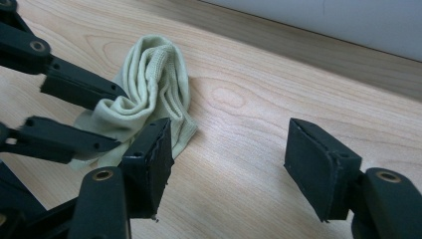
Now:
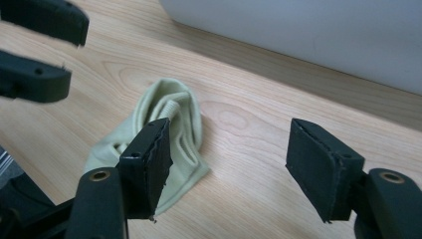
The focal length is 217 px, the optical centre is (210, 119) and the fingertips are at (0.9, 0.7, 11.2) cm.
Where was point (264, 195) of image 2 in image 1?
[262, 181]
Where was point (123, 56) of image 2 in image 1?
[108, 29]
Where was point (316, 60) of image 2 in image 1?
[323, 29]
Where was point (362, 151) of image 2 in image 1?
[376, 132]
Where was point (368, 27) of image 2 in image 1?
out of view
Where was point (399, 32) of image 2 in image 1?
out of view
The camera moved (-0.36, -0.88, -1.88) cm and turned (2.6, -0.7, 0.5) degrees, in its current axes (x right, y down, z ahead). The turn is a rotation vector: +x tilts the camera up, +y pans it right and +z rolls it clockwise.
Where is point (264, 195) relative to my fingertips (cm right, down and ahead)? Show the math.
Match in image 1: (262, 181)
Lens distortion: small
Without the rotation = (262, 181) rotated by (-2.6, 0.7, -0.5) degrees = (266, 192)
Shift in y = 192 - 195 = -3 px, too small to triangulate
Estimated depth ≈ 14.1 cm
Right of the camera = (x - centre x) * depth / focal length = (264 - 210) * 14.1 / 217 = 3.5 cm
Down from the camera = (y - centre y) * depth / focal length = (195 - 119) * 14.1 / 217 = 4.9 cm
Offset = (right, down, depth) - fingertips = (3.5, 4.9, 14.1) - (0.9, 0.7, 11.2) = (2.6, 4.2, 2.9) cm
Between the fingers? no
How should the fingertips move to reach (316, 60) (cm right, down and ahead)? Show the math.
Match in image 1: (323, 29)
Lens distortion: small
Without the rotation = (323, 29) rotated by (-2.6, 0.7, -0.5) degrees = (324, 39)
Shift in y = 39 - 60 = -21 px
Pixels from centre = 39 - 119 = -80 px
Depth = (focal length * move down - pixels from centre * move ahead) / shift = (217 * (-0.88) - (-80) * (-1.88)) / (-21) = (-190.96 - 150.4) / (-21) = -341.36 / (-21) = 16.3 cm
Right of the camera = (x - centre x) * depth / focal length = (316 - 210) * 16.3 / 217 = 8.0 cm
Down from the camera = (y - centre y) * depth / focal length = (60 - 119) * 16.3 / 217 = -4.4 cm
Offset = (right, down, depth) - fingertips = (8.0, -4.4, 16.3) - (0.9, 0.7, 11.2) = (7.1, -5.1, 5.1) cm
Between the fingers? no
